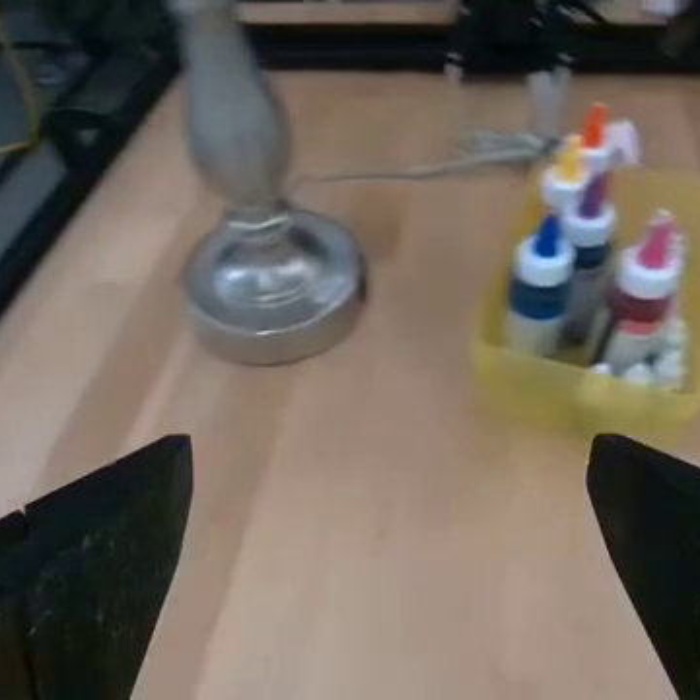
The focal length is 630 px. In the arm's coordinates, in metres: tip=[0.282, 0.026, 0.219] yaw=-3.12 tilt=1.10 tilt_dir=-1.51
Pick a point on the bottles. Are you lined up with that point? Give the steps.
Bottles: at (597, 275)
Going straight down, the gripper lands: below the picture
Offset right in the picture: about 0.128 m
Offset up in the picture: about 0.221 m
Picture right, in the arm's axes = (cos(yaw), sin(yaw)) = (cos(-3.12), sin(-3.12)) = (-1.000, -0.022)
Picture up, in the arm's axes = (-sin(yaw), cos(yaw)) = (0.022, -1.000)
Move = offset right * picture right + offset up * picture up = 0.128 * (-1.000, -0.022) + 0.221 * (0.022, -1.000) = (-0.123, -0.224) m
Goal = tip + move = (0.282, 0.026) + (-0.123, -0.224) = (0.159, -0.198) m
Length of the move = sqrt((-0.123)^2 + (-0.224)^2) = 0.256 m
Lined up (within 0.02 m)? 0.256 >= 0.02, so no
